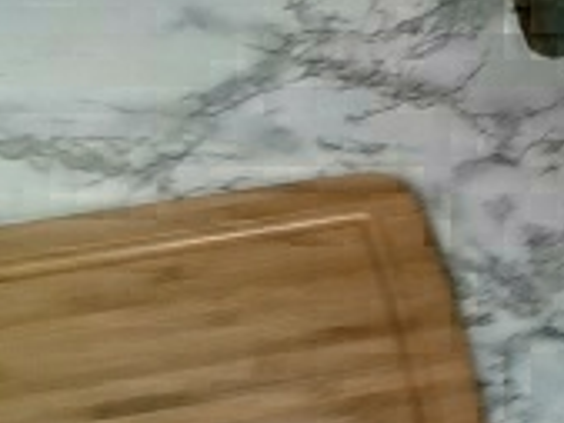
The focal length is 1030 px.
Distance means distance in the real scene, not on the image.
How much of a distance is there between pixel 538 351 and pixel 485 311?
28 millimetres

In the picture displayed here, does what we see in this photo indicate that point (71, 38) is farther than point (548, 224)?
Yes

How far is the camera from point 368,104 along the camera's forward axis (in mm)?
469

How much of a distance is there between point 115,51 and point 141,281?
118 mm

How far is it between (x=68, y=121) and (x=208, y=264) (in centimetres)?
10.2

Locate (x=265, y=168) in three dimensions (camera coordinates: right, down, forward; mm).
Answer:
(-7, -19, 466)

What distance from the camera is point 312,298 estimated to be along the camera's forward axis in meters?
0.425

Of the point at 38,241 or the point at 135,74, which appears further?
the point at 135,74

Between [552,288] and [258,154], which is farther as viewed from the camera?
[258,154]

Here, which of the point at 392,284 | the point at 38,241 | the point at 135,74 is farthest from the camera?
the point at 135,74

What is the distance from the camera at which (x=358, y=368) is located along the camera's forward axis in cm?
41.2

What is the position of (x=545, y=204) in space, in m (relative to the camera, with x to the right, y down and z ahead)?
(0.115, -0.003, 0.442)

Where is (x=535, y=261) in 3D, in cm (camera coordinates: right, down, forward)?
(10.9, 2.1, 43.5)

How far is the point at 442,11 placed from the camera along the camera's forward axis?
0.477m

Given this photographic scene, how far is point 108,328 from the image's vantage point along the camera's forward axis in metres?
0.434

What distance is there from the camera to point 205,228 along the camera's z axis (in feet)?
1.449

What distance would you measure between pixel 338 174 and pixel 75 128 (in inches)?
4.73

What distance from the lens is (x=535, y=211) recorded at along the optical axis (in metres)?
0.442

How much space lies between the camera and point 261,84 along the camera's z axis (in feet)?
1.573

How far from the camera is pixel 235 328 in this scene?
0.426 m

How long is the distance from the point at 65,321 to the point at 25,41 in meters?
0.142

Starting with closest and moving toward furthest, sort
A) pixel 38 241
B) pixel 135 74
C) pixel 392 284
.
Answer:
pixel 392 284 → pixel 38 241 → pixel 135 74
